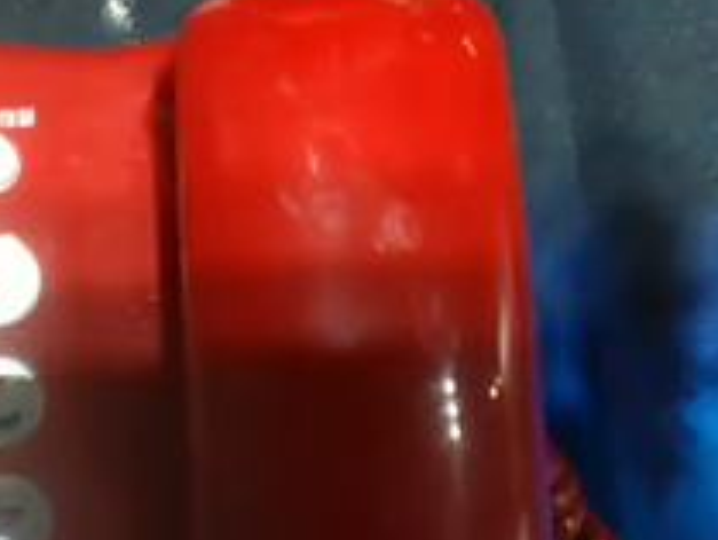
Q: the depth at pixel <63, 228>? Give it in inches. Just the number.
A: 9.6
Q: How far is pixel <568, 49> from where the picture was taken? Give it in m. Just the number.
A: 0.290
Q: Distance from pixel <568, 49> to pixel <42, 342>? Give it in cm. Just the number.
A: 11.2
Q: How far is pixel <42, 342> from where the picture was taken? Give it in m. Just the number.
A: 0.239
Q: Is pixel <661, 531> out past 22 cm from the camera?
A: yep
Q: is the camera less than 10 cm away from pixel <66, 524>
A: nope
